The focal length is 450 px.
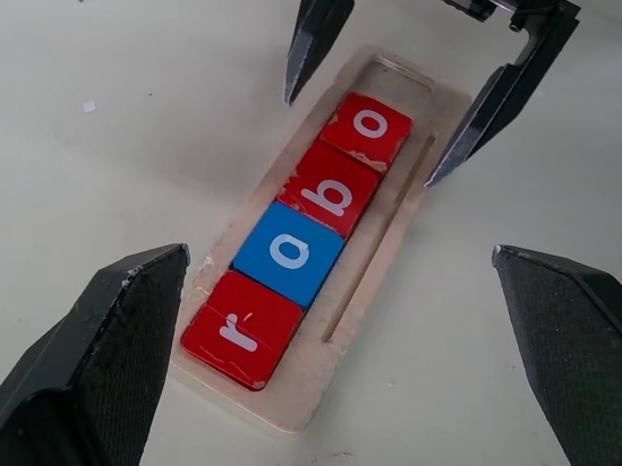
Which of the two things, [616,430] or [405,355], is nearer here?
[616,430]

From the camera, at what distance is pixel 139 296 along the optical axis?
7.6 centimetres

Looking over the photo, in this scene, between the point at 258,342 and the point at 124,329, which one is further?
the point at 258,342

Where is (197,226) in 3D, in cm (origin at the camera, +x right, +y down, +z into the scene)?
(-4.4, -0.2, 17.3)

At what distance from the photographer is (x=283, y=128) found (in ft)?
0.643

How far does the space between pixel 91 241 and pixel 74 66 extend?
82 millimetres

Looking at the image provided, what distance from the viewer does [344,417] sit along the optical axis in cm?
15.3

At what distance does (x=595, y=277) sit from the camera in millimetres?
76

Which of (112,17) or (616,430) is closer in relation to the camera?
(616,430)

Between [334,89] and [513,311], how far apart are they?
0.461ft

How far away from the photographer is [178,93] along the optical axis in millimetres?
195

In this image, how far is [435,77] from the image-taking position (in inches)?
8.47

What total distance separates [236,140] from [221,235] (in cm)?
4.5

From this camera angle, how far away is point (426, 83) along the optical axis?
21.3 cm

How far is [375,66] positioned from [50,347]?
0.629 ft

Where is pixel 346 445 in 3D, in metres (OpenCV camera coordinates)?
(0.012, 0.071, 0.150)

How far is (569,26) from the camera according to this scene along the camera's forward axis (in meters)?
0.154
